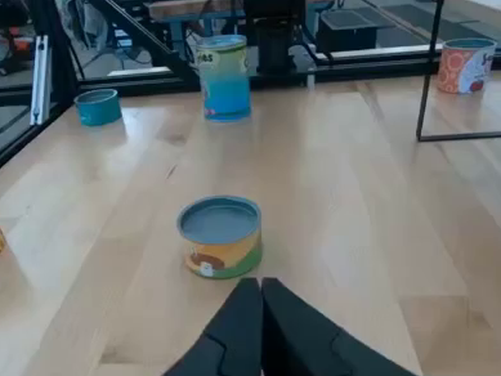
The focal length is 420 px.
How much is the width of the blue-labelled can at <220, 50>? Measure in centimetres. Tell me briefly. Around 6.2cm, I'd say.
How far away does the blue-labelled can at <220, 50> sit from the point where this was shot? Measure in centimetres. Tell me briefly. It's 52.0cm away.
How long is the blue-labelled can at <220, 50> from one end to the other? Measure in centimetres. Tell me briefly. That's around 10.6cm.
